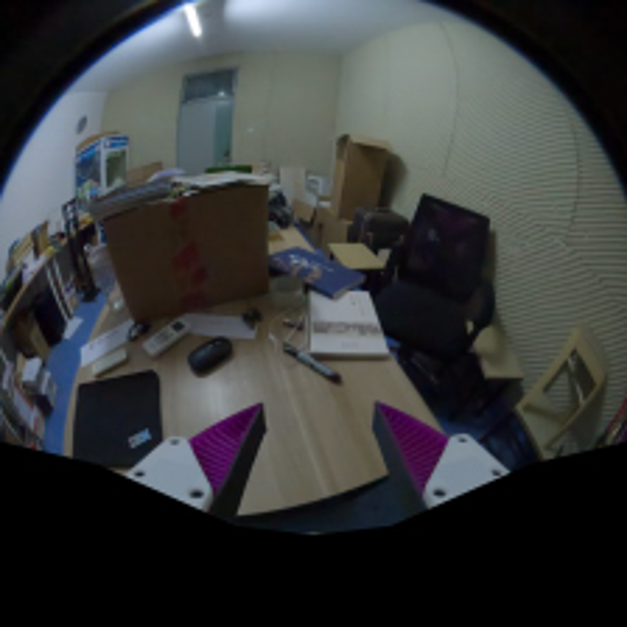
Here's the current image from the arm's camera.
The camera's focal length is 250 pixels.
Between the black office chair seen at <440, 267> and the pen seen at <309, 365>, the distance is 44 inches.
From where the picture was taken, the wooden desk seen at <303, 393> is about 17 inches away.
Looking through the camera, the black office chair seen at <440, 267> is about 49 inches away.
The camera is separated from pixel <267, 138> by 115 inches.
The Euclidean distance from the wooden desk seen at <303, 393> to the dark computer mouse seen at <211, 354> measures 8 inches.
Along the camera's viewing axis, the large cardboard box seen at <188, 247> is 20 inches out.
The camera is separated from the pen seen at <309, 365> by 19 inches.
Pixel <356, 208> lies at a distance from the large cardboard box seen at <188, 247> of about 73 inches.
